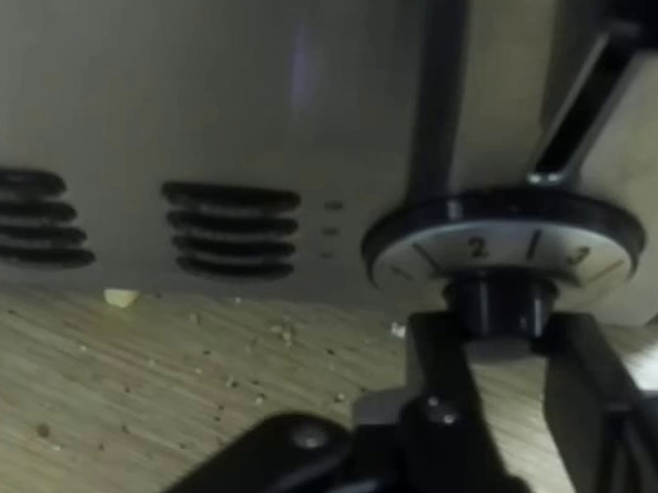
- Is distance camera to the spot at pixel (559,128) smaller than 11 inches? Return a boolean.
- True
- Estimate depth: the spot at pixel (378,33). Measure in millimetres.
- I'd estimate 108 millimetres.
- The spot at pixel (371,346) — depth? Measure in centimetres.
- 21.8 centimetres from the camera.
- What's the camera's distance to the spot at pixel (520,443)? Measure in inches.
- Around 8.3 inches.
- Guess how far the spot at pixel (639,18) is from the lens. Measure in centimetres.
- I'd say 7.1 centimetres.
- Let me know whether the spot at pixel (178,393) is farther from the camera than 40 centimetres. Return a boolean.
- False
